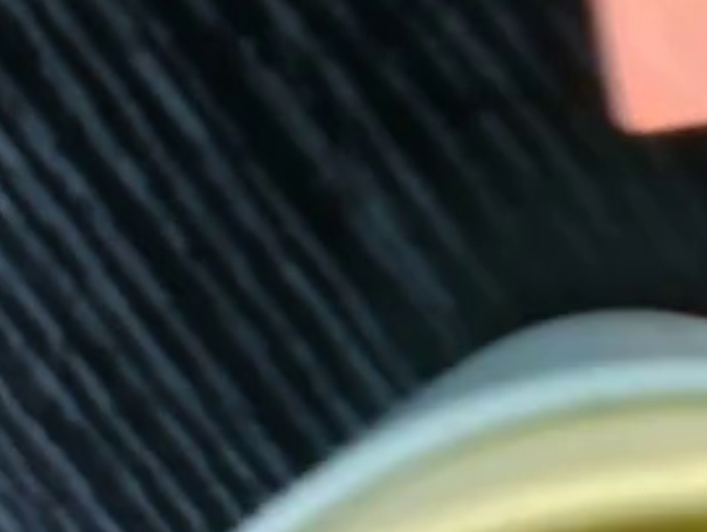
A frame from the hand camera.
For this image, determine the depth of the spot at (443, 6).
It's roughly 17.2 centimetres from the lens.
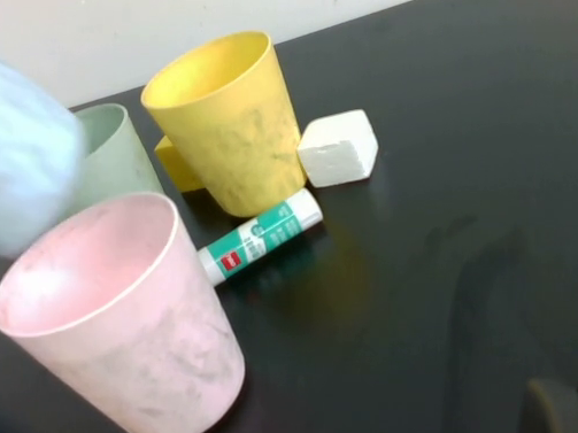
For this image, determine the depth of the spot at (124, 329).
It's roughly 23.8 centimetres from the lens.
